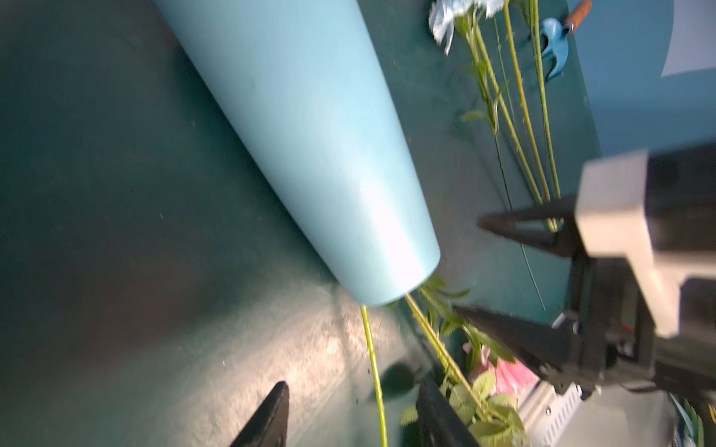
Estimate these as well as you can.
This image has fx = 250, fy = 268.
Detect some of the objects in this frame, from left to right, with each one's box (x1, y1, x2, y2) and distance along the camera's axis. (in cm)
- light blue vase: [156, 0, 440, 305]; 11.3 cm
- green flower stem: [405, 294, 509, 426]; 23.9 cm
- green flower stem: [465, 22, 543, 204]; 27.4 cm

